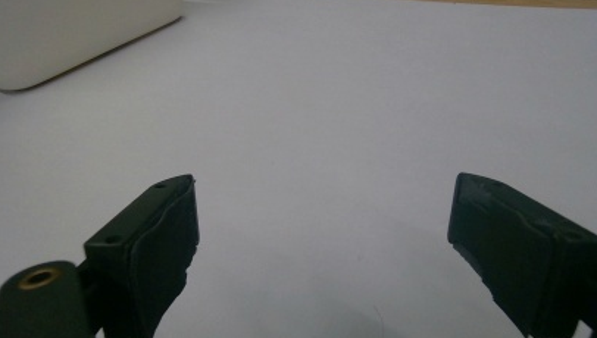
Pixel <393, 215> is at a depth of 6.3 in.
distance from pixel <393, 215> to pixel <197, 49> is roughly 11.6 in
The z-distance from the camera to pixel <197, 49> is 13.9 in.
The camera is separated from pixel <271, 222> by 6.6 in.
Between pixel <271, 222> and pixel <497, 153>, the distance is 5.3 in.
The estimated depth of pixel <544, 37> from the camera is 11.1 in.
